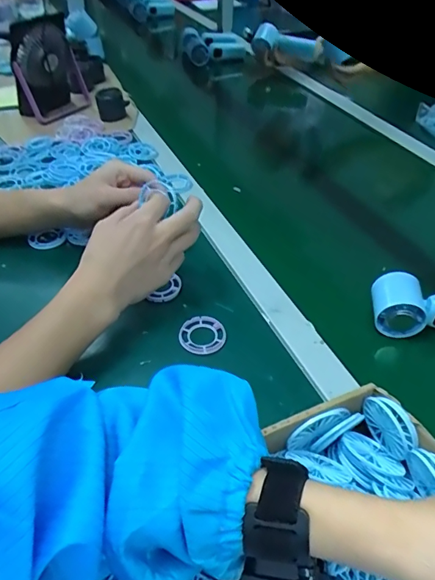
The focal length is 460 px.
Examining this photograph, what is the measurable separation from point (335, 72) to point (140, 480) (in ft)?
2.95

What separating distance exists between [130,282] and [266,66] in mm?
934

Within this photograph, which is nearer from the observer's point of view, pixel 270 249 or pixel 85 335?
pixel 85 335

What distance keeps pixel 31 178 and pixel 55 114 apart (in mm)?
310

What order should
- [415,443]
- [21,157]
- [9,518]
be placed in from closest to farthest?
[9,518] < [415,443] < [21,157]

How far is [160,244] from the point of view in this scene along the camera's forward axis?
0.49 meters

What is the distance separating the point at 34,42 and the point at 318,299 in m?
0.91

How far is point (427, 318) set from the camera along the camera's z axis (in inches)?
19.96

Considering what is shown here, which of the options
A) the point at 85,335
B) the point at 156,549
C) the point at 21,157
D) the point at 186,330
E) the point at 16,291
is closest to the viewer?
the point at 156,549

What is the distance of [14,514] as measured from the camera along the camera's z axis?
0.20 m

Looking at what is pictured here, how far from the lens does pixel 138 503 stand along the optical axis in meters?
0.24

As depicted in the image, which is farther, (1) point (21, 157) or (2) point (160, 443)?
(1) point (21, 157)

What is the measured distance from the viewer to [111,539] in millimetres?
232

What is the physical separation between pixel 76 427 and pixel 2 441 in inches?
1.75

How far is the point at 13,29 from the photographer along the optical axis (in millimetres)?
871

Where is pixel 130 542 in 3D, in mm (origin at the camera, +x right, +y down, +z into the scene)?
(-44, 129, 231)

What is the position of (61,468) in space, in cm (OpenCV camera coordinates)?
(-8.4, 9.7, 24.4)

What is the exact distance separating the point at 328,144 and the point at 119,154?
1.887 ft

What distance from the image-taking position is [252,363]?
501mm

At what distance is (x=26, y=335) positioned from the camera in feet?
1.43

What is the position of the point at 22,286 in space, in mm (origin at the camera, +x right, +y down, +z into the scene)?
(-279, -4, 651)

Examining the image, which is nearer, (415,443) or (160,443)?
(160,443)

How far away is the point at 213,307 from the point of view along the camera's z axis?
0.56m
